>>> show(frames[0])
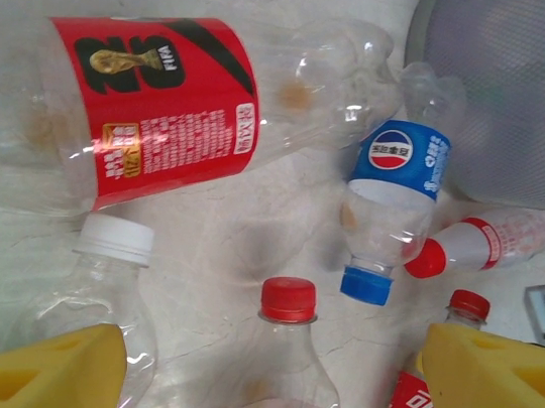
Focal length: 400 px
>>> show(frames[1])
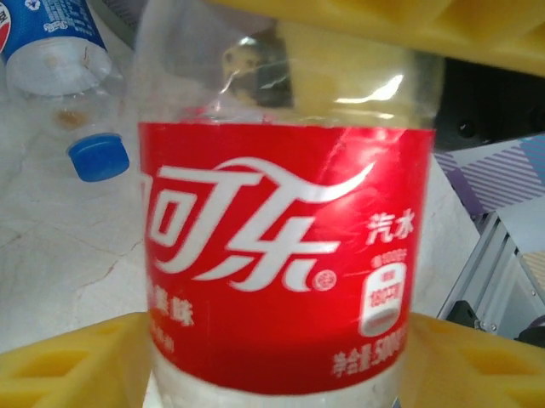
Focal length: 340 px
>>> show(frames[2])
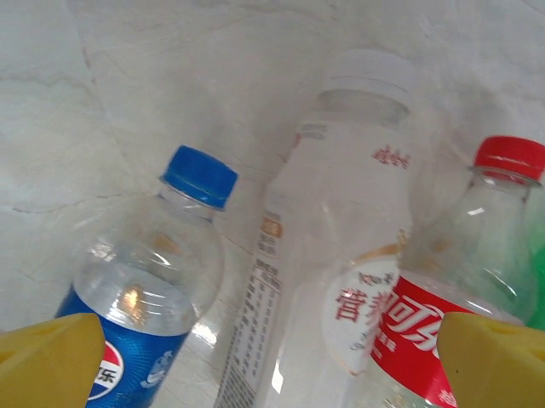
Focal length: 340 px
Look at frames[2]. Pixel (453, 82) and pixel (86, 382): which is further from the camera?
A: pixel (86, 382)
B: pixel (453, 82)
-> B
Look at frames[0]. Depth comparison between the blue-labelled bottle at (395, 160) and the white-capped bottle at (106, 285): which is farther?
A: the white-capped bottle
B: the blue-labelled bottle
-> B
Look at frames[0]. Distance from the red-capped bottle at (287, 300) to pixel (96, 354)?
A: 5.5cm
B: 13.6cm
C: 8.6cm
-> B
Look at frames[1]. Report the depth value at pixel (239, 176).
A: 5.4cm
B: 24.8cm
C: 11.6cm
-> A
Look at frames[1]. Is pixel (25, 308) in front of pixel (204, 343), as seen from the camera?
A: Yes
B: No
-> B
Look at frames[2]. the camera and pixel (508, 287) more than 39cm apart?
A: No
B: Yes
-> A
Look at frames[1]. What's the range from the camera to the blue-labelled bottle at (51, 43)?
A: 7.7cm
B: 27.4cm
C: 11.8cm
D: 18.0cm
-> D
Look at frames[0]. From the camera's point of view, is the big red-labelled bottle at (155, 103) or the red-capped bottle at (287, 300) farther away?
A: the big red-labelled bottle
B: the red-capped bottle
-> B
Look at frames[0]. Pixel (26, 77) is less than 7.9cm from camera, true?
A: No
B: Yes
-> A
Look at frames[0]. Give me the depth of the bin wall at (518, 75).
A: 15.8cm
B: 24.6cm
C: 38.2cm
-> B
